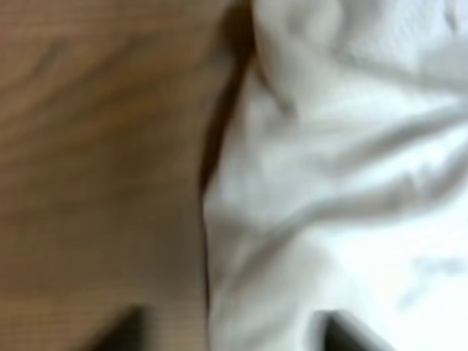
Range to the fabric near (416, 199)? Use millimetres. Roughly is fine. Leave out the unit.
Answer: 187
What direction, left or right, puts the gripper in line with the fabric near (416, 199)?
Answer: right
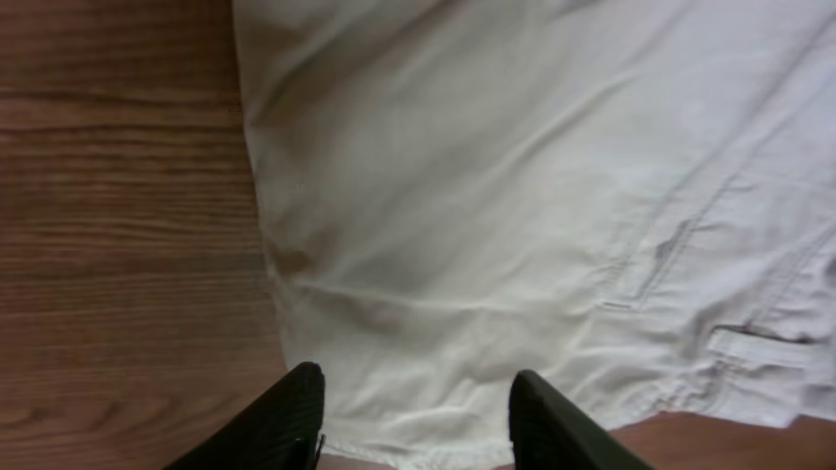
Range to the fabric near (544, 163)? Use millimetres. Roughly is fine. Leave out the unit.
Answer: 147
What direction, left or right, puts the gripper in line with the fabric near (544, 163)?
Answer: right
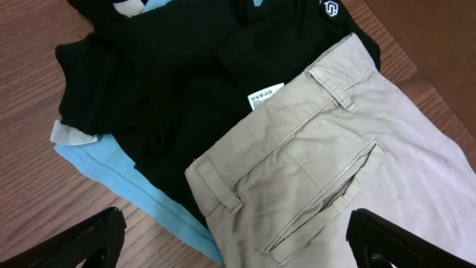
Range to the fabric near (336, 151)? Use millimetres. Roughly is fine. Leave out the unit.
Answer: 211
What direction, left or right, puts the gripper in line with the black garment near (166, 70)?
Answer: left
